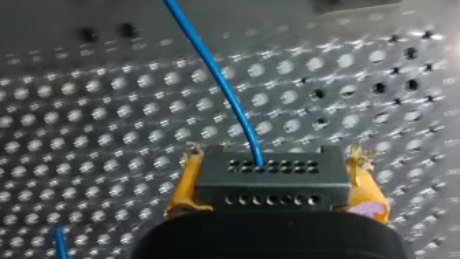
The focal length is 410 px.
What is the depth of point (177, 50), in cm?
28.7
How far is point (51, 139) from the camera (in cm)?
31.7
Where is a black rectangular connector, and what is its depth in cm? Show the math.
Position in the image: (301, 182)
Edge pixels: (199, 177), (348, 179)
Size in the image = √((348 - 199)² + (179 - 177)²) = 149 px
Physical size ≈ 4.1 cm
Distance = focal length · physical size / size in the image = 410 · 4.1 / 149 = 11.3 cm
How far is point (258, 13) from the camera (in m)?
0.27
